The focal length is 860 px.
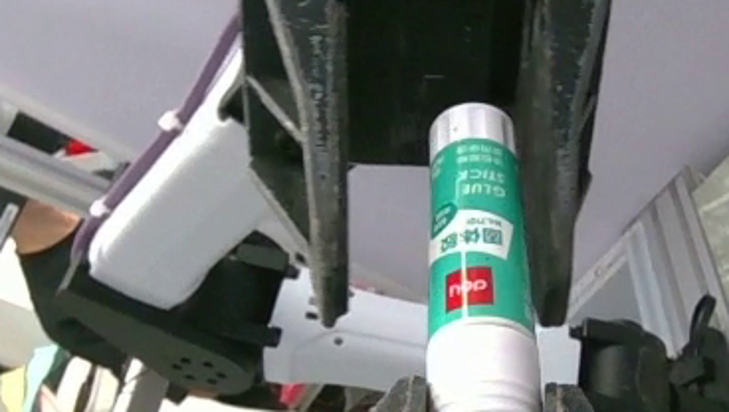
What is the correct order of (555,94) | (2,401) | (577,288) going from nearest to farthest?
(555,94) < (577,288) < (2,401)

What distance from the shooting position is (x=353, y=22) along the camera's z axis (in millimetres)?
220

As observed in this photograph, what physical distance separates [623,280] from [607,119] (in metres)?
0.159

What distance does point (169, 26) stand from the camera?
2.621 ft

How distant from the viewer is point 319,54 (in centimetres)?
17.8

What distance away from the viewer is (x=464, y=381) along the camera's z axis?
0.452 feet

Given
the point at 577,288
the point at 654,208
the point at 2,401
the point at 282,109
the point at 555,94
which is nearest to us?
the point at 555,94

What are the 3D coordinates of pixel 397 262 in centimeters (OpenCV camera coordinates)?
(3.7, 6.0, 90.8)

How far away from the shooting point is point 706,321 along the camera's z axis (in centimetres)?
65.6

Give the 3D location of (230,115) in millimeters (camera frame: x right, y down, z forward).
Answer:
(-55, -38, 391)

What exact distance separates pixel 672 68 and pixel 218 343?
460 millimetres

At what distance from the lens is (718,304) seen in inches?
26.23

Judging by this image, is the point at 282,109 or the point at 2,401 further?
the point at 2,401

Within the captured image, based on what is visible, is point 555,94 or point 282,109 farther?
point 282,109

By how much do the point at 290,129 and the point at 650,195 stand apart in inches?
27.05

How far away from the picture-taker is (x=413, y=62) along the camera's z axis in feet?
0.733

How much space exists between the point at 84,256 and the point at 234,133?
15.2 cm

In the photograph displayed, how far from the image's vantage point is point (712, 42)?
0.710 m

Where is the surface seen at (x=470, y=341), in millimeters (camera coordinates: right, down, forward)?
(18, 23, 143)

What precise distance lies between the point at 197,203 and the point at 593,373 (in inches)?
10.45

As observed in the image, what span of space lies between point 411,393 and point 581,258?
78.0cm

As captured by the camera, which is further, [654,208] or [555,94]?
[654,208]

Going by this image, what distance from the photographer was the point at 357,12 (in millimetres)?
219
